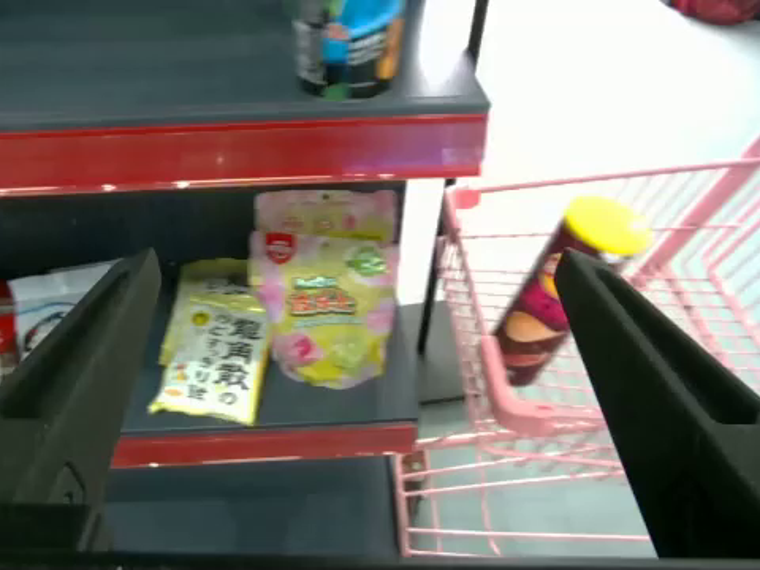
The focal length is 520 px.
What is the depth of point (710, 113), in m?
2.246
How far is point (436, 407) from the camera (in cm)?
122.5
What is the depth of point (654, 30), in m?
2.682
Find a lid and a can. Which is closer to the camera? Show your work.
Lid: pixel (607, 224), depth ≈ 43.1 cm
Can: pixel (350, 30), depth ≈ 30.2 cm
Comparison: 30.2 < 43.1
Closer: can
